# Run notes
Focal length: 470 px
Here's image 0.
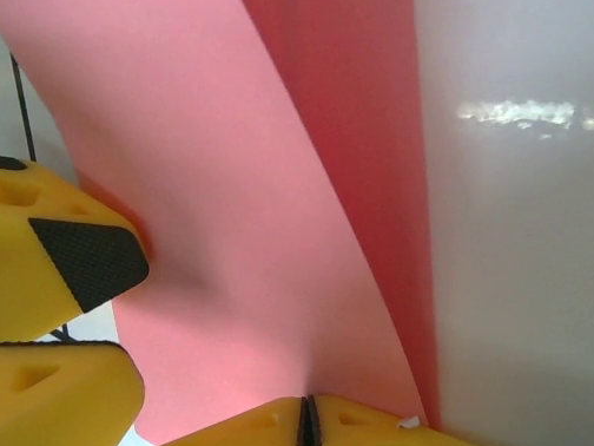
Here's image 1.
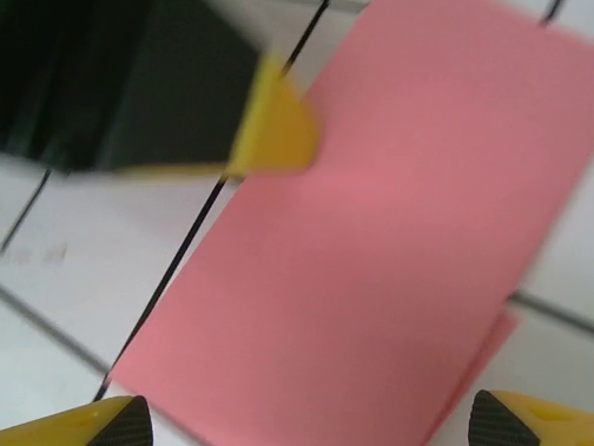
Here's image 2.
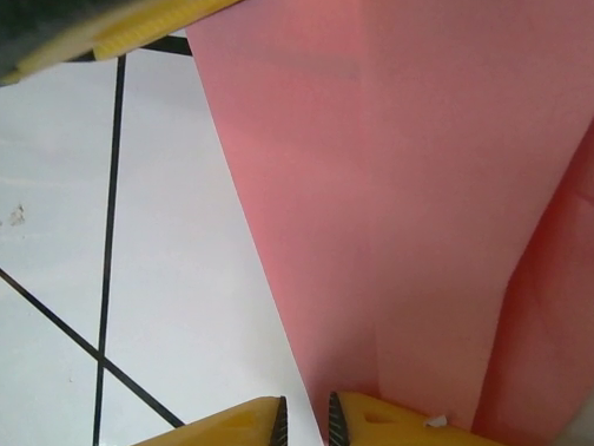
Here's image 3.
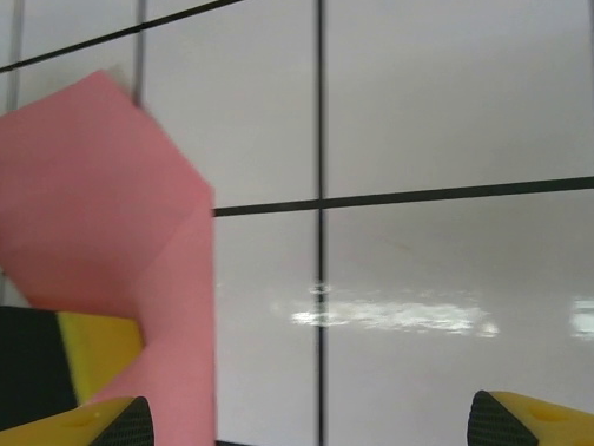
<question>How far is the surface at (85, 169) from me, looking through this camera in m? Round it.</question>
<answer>0.25 metres</answer>
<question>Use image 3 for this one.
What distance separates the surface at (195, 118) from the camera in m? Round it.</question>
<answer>0.22 metres</answer>
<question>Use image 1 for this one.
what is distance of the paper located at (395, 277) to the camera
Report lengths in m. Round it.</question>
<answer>0.17 metres</answer>
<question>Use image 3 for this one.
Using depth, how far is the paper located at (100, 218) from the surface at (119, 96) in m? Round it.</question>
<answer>0.06 metres</answer>
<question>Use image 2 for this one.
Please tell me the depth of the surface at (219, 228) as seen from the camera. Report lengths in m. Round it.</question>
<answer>0.11 metres</answer>
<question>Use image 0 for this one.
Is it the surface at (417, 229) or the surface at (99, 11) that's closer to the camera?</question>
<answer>the surface at (417, 229)</answer>
